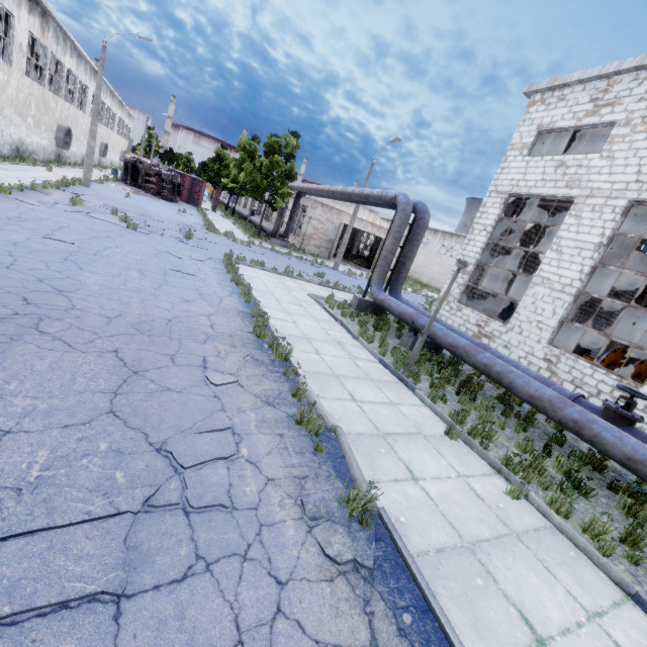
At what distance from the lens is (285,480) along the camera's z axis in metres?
3.95

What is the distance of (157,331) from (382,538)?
17.5ft

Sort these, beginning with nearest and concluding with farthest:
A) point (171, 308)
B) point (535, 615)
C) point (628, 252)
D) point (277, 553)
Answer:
1. point (277, 553)
2. point (535, 615)
3. point (171, 308)
4. point (628, 252)

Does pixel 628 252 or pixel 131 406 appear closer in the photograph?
pixel 131 406

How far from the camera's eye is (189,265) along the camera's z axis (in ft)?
39.4

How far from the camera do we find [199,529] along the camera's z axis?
9.96 feet

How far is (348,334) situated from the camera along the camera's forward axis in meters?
10.7

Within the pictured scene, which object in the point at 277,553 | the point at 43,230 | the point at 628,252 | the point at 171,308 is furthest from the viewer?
the point at 628,252

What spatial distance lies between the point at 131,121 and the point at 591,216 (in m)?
78.5

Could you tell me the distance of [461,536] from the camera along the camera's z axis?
4078 millimetres

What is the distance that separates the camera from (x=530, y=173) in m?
13.3

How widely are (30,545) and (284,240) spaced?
3426 cm

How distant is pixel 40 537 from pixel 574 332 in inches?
1073

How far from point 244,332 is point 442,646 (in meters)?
6.40

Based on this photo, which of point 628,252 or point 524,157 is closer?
point 524,157

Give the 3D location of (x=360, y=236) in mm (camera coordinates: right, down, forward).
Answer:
(4552, -10787, 39906)

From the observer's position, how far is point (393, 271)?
14883 mm

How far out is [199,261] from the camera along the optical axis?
43.3 ft

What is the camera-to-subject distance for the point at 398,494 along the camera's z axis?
439 centimetres

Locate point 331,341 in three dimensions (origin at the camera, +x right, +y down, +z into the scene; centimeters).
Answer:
(22, 52, 945)

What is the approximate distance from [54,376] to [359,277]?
82.3 feet

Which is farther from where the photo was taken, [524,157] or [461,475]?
[524,157]

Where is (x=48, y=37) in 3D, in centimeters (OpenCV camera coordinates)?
(-1965, -2037, 2308)
